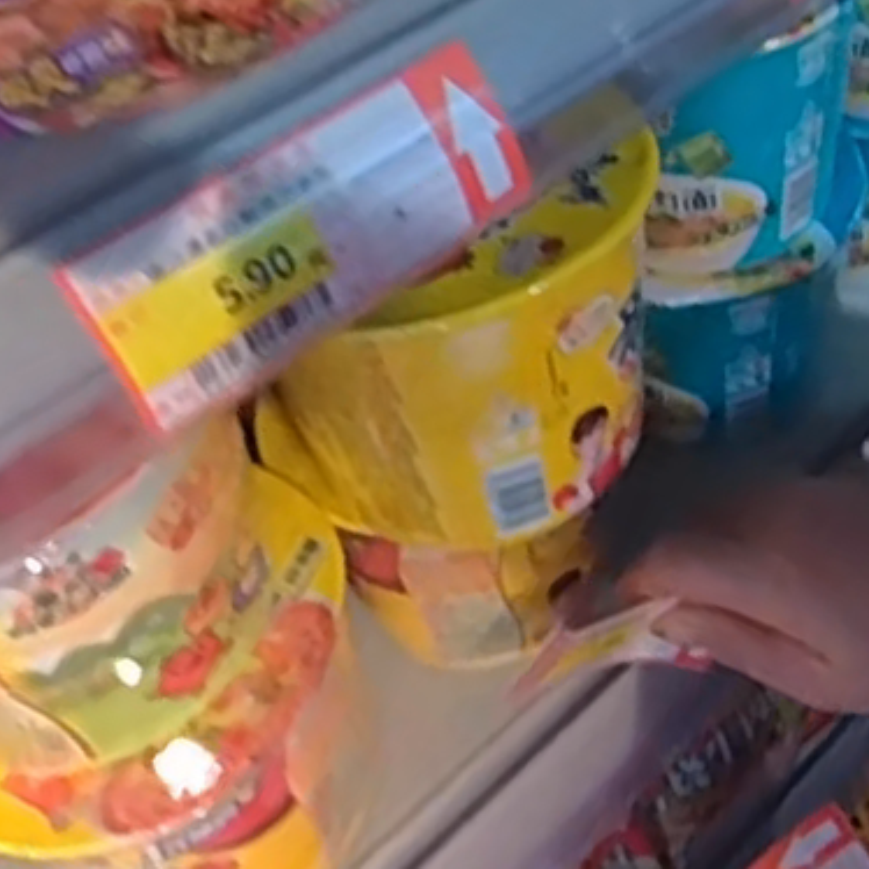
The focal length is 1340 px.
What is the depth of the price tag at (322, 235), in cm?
26.3
